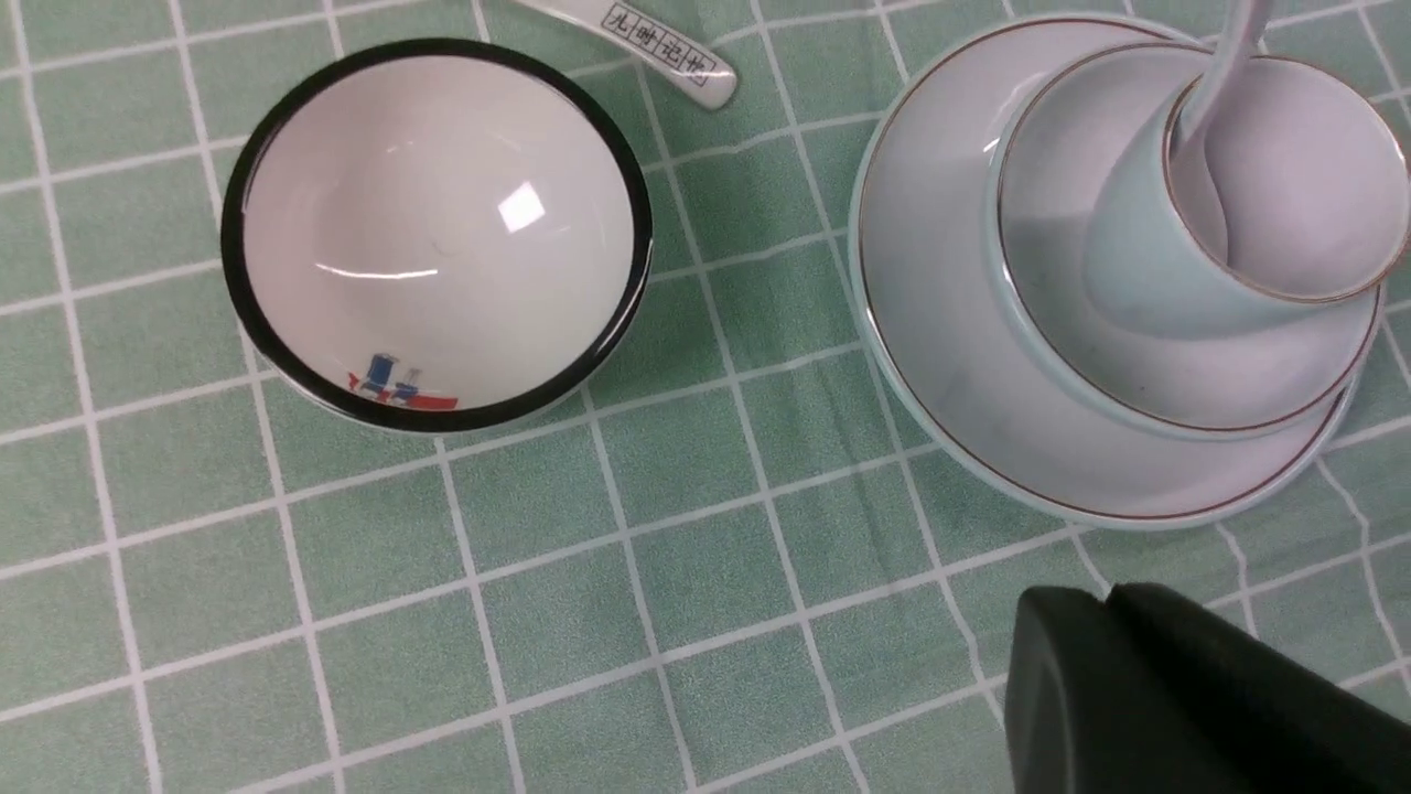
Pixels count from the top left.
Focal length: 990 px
Q1. So how far away from us is the black-rimmed white bowl in this picture? Use a full sentence.
A1. The black-rimmed white bowl lies at roughly 29.9 centimeters from the camera.

Q2. What's the minimum gripper opening that fits around the black-rimmed white bowl? Use a full sentence.
A2. The black-rimmed white bowl is roughly 11.3 centimeters across.

